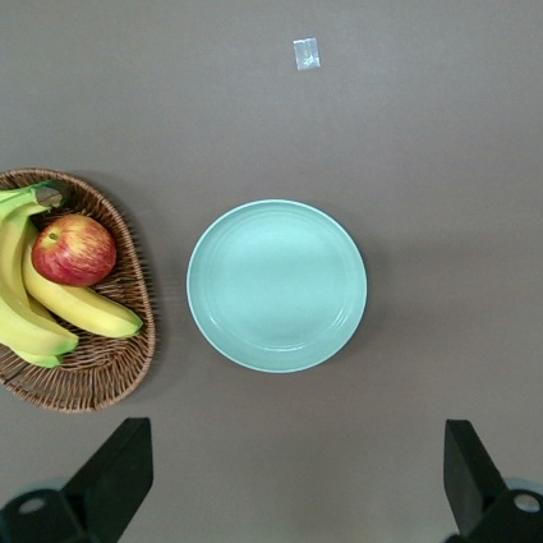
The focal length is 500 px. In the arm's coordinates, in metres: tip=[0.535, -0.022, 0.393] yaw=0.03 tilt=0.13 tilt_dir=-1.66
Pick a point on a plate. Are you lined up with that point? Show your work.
Plate: pixel (275, 285)
Where the gripper would land: (326, 224)
Error right in the image ≈ -0.060 m
Error up in the image ≈ -0.071 m
Image right, in the arm's axes = (cos(yaw), sin(yaw)) = (cos(0.03), sin(0.03)) = (1.000, 0.030)
Image up, in the arm's axes = (-sin(yaw), cos(yaw)) = (-0.030, 1.000)
Move = error right × image right + error up × image up = -0.060 × (1.000, 0.030) + (-0.071) × (-0.030, 1.000) = (-0.058, -0.073) m
Target = tip + move = (0.535, -0.022) + (-0.058, -0.073) = (0.477, -0.095) m
Length of the move = √((-0.058)² + (-0.073)²) = 0.093 m
Lined up (within 0.02 m)? 0.093 ≥ 0.02, so no
